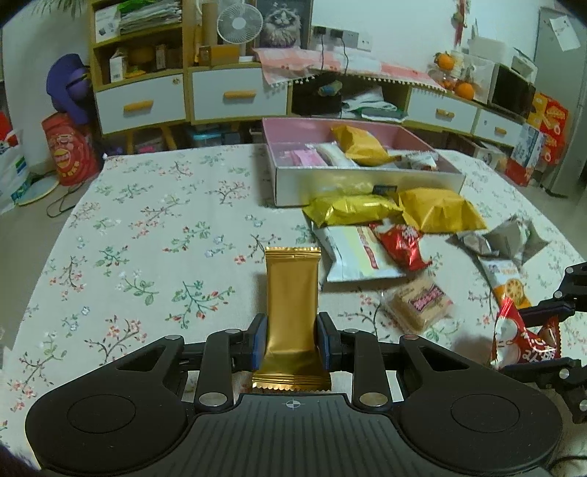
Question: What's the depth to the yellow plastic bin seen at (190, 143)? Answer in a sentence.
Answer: I'd need a view that shows the yellow plastic bin, and this one doesn't.

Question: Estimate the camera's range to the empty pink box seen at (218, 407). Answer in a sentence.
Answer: I can't spot any empty pink box.

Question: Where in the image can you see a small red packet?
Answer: (398, 240)

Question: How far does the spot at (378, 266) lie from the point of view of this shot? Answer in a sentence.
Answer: The spot at (378, 266) sits 22.1 cm from the camera.

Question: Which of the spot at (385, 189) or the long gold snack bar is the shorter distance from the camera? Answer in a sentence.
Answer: Between the long gold snack bar and the spot at (385, 189), the nearer to the camera turns out to be the long gold snack bar.

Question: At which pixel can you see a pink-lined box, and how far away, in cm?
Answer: (367, 181), 28.5 cm

